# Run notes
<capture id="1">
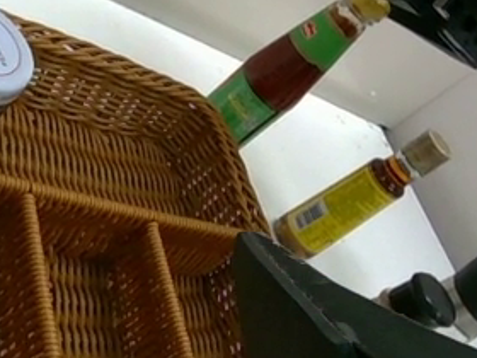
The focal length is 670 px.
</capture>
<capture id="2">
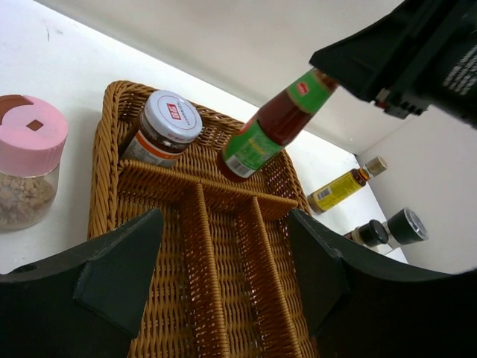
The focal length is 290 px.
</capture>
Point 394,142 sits 86.2 centimetres from the camera.
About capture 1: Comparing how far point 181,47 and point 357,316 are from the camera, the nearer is point 357,316.
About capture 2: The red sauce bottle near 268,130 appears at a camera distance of 30.8 centimetres.
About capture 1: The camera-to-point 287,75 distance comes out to 51.8 centimetres.
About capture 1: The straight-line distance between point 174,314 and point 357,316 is 26.6 centimetres.
